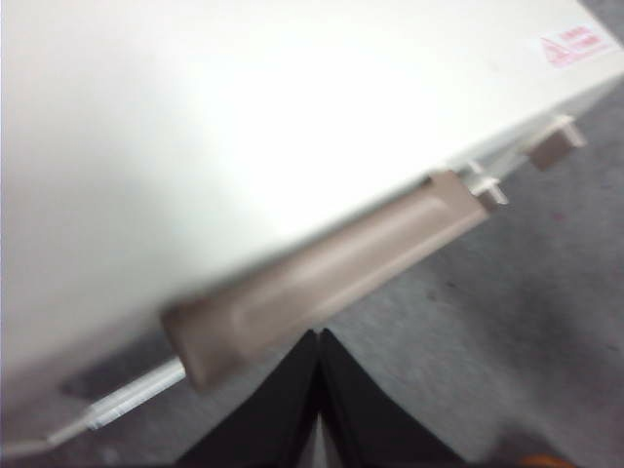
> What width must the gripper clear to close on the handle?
1.1 in
